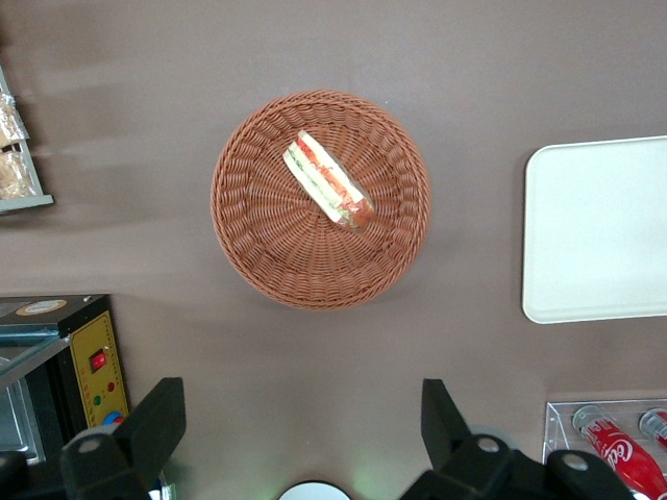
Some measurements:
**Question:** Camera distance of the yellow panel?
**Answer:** 579 mm

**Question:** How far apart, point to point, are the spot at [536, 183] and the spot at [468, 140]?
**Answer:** 117 mm

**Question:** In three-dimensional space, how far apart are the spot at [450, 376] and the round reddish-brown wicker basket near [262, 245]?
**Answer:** 366 mm

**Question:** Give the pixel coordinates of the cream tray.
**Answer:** [599, 230]

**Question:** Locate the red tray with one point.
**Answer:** Can't see any red tray

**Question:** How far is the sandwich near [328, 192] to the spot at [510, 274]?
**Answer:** 319 mm

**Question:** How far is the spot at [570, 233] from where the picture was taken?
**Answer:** 589 mm

